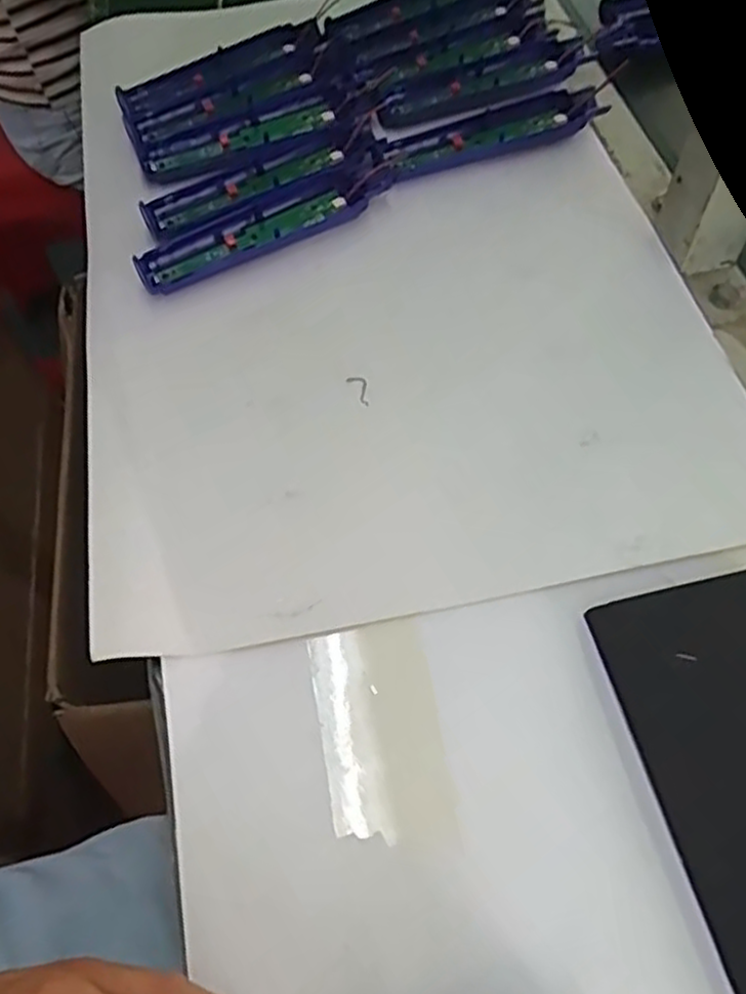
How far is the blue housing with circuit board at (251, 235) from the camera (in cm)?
48.9
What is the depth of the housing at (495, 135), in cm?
54.5
